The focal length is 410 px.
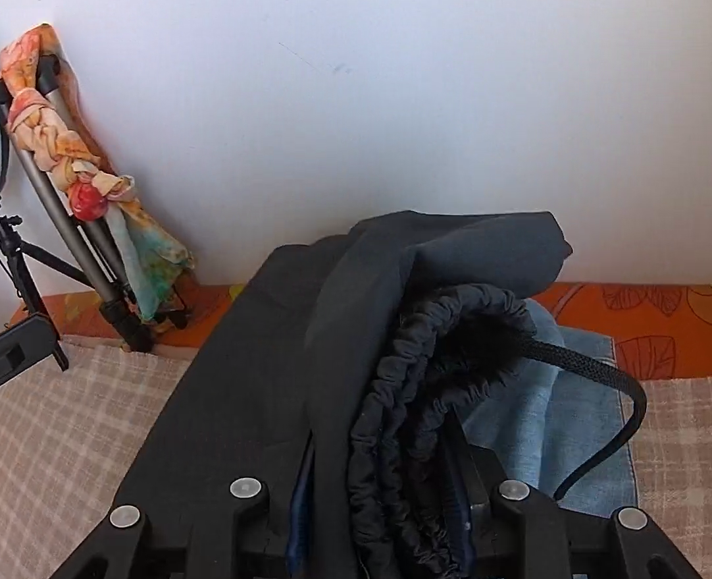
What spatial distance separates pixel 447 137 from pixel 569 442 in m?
0.179

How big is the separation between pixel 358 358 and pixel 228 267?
0.300 metres

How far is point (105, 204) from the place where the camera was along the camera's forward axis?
26.9 cm

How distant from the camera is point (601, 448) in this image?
0.162 m

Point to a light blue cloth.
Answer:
(553,422)

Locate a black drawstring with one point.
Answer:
(606, 377)

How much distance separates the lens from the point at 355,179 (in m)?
0.260

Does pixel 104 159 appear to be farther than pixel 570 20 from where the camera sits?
Yes

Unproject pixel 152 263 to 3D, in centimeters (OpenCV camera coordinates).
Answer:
(-17.9, -2.4, 32.5)

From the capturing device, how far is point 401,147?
0.233 m

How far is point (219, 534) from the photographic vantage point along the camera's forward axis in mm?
62

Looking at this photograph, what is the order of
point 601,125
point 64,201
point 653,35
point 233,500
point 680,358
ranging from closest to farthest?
point 233,500 → point 653,35 → point 601,125 → point 680,358 → point 64,201

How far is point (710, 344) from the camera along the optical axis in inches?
8.00

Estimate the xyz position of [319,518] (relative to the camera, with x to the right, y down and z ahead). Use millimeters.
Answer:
(-9, 55, 87)

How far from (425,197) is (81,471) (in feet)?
1.237

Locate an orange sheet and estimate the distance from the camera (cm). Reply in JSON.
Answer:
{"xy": [664, 324], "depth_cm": 23.0}

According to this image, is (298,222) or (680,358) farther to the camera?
(298,222)

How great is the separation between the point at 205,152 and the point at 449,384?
0.830 feet

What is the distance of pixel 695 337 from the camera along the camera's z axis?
212mm

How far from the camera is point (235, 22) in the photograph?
19.5 centimetres
